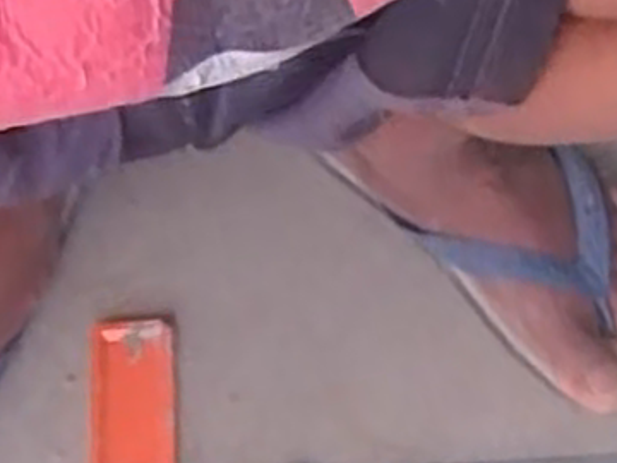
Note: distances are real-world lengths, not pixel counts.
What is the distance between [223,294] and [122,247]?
0.199 feet

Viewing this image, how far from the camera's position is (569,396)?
63.5cm

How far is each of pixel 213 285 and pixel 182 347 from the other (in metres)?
0.040

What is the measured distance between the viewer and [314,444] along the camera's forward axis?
0.642m

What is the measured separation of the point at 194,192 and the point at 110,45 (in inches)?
18.00

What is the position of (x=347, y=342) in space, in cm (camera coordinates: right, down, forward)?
(2.0, 5.7, 66.7)

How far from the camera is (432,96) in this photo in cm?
36.7

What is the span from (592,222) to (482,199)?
0.213ft

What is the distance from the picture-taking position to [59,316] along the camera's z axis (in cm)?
67.7

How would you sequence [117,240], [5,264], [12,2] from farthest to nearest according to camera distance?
[117,240], [5,264], [12,2]

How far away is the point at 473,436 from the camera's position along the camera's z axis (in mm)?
643

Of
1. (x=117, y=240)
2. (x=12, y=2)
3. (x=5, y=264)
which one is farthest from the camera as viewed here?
(x=117, y=240)

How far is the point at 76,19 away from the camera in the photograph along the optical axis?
255mm

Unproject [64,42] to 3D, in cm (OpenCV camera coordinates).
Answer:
(-4.8, -3.8, 25.7)

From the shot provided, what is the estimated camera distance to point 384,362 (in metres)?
0.660

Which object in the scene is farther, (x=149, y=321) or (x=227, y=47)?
(x=149, y=321)

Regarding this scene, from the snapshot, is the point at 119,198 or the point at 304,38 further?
the point at 119,198

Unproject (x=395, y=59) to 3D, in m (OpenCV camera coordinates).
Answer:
(0.025, -0.049, 0.365)

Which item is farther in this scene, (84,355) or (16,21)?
(84,355)

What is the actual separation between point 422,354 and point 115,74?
418mm

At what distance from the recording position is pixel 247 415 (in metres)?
0.651

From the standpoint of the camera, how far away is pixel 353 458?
0.638m

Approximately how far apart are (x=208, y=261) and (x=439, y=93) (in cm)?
35.0
